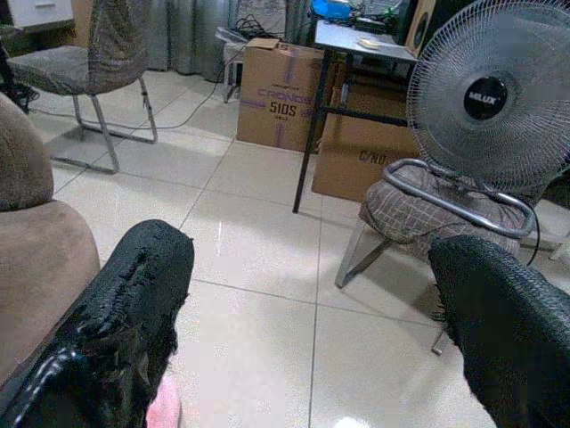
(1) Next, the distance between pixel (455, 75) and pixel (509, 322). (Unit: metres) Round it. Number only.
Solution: 0.94
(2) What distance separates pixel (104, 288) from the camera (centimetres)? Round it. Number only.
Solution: 7
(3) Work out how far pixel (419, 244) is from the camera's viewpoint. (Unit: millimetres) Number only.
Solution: 903
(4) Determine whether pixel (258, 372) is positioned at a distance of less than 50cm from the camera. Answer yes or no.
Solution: no
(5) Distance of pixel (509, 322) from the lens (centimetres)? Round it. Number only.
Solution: 7
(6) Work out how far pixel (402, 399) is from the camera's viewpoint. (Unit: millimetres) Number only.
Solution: 915
